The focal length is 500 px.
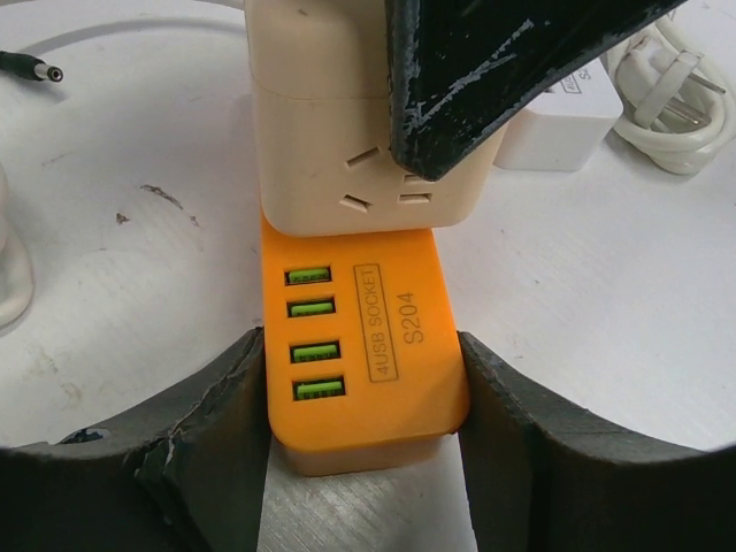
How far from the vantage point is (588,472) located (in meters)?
0.055

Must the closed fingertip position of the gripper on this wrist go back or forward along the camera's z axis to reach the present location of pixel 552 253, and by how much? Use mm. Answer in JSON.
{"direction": "forward", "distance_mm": 49}

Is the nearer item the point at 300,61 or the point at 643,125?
the point at 300,61

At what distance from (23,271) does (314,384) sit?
0.348 ft

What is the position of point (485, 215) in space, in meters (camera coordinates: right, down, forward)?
(0.048, -0.025, 0.202)

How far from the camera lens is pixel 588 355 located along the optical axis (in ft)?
0.591

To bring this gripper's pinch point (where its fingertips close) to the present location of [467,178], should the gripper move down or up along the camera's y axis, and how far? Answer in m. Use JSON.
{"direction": "up", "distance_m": 0.039}

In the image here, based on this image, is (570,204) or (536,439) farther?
(570,204)

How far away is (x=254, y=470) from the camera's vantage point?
0.382ft

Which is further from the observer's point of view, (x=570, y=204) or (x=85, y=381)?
(x=570, y=204)

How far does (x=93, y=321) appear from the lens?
15.6 cm

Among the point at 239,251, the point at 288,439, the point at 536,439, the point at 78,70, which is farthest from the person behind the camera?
the point at 78,70

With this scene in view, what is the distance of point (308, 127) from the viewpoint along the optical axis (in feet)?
0.328

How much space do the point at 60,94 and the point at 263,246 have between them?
0.417ft

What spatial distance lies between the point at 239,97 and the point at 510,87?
0.501ft

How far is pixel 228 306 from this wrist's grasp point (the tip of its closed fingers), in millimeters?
49

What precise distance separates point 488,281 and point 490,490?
9.9 centimetres

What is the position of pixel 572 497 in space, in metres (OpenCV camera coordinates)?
(0.024, 0.026, 0.059)

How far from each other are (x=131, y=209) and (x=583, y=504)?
169 mm

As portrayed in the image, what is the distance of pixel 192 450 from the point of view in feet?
0.252

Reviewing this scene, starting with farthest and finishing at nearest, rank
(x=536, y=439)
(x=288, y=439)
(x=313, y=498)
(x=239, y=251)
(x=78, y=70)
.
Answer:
(x=78, y=70) > (x=239, y=251) > (x=313, y=498) > (x=288, y=439) > (x=536, y=439)

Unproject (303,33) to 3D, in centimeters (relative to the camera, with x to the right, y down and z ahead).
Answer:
(-1.1, -4.1, 8.5)

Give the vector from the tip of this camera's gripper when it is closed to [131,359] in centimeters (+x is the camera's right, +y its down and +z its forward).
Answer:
(-7.2, 1.0, 0.3)

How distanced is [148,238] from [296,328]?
7.8cm

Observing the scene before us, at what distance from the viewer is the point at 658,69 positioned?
0.693 ft

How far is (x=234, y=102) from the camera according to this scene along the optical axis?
0.682ft

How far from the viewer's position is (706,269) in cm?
20.8
